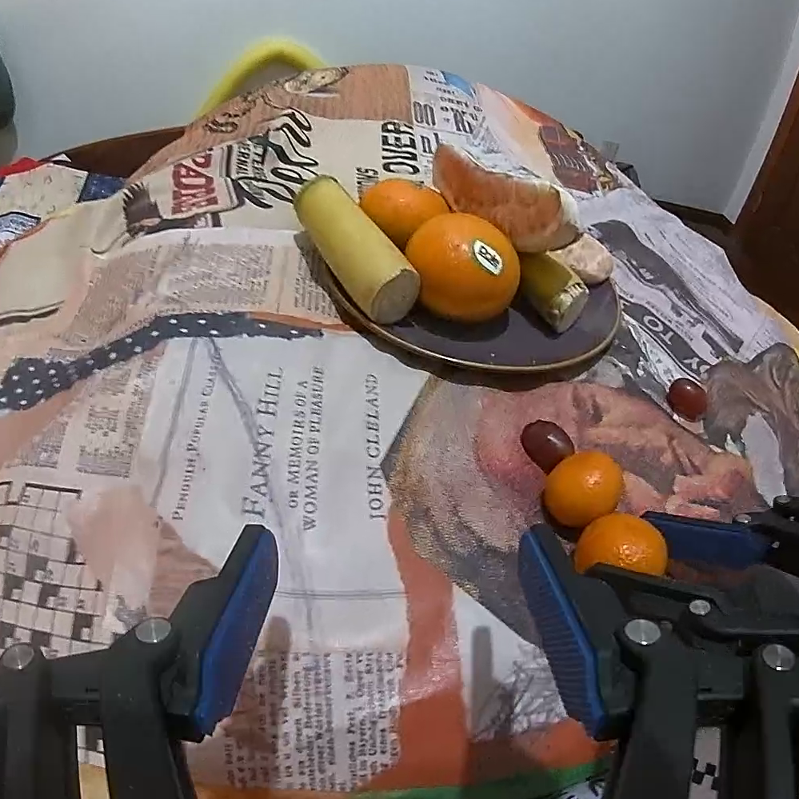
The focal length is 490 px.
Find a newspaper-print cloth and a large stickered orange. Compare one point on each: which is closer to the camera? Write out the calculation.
Newspaper-print cloth: at (152, 379), depth ≈ 21.1 cm
Large stickered orange: at (463, 260), depth ≈ 24.6 cm
Comparison: 21.1 < 24.6
Closer: newspaper-print cloth
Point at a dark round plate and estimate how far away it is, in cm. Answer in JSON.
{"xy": [512, 342], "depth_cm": 28.0}
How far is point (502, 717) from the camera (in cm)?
14.3
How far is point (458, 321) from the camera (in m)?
0.27
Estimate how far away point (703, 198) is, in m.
1.88
